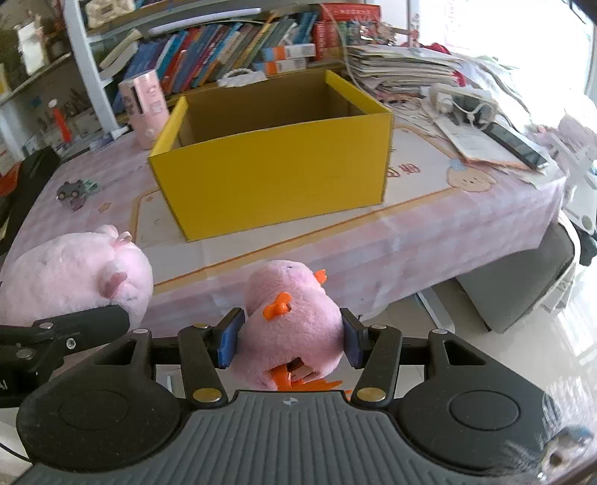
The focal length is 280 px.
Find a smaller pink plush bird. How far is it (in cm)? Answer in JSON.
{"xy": [291, 321], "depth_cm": 10.6}
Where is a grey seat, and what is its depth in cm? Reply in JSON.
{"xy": [515, 284], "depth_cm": 74.2}
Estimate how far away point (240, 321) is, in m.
0.121
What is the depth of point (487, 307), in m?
0.878
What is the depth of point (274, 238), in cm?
30.5
